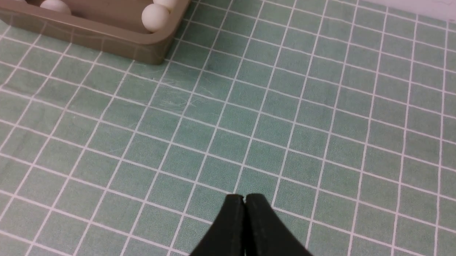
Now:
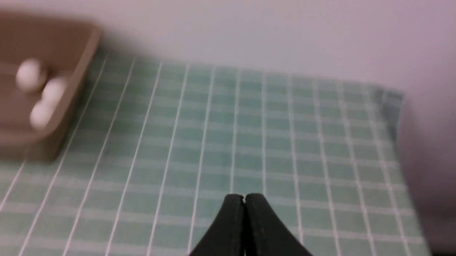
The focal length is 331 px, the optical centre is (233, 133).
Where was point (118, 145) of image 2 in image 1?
[222, 58]
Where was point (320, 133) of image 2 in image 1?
[443, 83]
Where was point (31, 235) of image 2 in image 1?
[138, 130]
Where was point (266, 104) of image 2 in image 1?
[385, 39]
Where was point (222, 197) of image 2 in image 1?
[320, 132]
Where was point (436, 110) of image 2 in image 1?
out of view
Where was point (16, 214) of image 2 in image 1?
[125, 108]
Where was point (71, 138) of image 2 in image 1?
[178, 43]
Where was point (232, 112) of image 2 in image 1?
[345, 42]
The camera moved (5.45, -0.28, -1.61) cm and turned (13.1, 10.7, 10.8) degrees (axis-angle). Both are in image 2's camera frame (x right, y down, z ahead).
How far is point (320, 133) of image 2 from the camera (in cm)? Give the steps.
Same point in image 1: (443, 83)
Lens distortion: small
Without the rotation = (443, 83) rotated by (-13.1, -10.7, -10.8) degrees = (357, 131)
Disparity in x = 357 - 320 = 37 px
Pixels from centre = 357 - 233 = 124 px
Depth = (focal length × move right - pixels from centre × move ahead) / disparity = (331 × 5.45 - 124 × (-1.61)) / 37 = (1803.95 - (-199.64)) / 37 = 2003.59 / 37 = 54.2 cm
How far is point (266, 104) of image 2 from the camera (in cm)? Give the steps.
Same point in image 1: (385, 39)
Lens distortion: small
Without the rotation = (385, 39) rotated by (-13.1, -10.7, -10.8) degrees = (300, 102)
Disparity in x = 300 - 266 = 34 px
Pixels from centre = 300 - 233 = 67 px
Depth = (focal length × move right - pixels from centre × move ahead) / disparity = (331 × 5.45 - 67 × (-1.61)) / 34 = (1803.95 - (-107.87)) / 34 = 1911.82 / 34 = 56.2 cm
